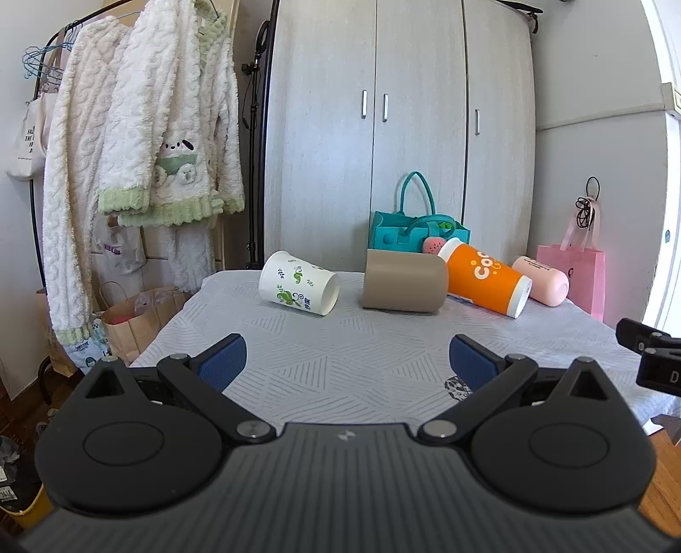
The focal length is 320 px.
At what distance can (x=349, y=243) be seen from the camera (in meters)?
1.078

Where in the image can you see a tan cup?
[404, 281]

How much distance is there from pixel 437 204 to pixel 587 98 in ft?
2.421

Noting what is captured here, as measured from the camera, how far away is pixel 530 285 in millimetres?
389

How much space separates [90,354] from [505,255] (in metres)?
1.637

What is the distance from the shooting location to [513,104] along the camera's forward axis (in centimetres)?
104.1

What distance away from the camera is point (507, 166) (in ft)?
3.621

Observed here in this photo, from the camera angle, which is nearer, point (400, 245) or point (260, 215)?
point (400, 245)

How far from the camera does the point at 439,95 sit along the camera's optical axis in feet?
3.270

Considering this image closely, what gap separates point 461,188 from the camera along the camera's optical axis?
1093 millimetres

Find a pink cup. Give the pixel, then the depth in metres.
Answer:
[541, 280], 0.442 metres

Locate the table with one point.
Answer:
(340, 362)

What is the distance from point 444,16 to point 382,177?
2.390 ft

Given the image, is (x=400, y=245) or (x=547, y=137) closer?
(x=400, y=245)

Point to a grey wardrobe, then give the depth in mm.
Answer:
[400,127], 1008 mm

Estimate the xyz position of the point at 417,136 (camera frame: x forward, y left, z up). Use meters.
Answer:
(1.023, -0.255, 0.441)

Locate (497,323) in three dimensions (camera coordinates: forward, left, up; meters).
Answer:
(0.377, -0.201, -0.080)

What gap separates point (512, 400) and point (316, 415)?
0.168m

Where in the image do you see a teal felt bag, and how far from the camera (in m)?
(415, 229), 0.879 m

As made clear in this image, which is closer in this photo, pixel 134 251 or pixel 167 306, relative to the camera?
pixel 167 306

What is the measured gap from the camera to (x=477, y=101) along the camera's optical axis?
1.019 metres

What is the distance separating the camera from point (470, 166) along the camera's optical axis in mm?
1078
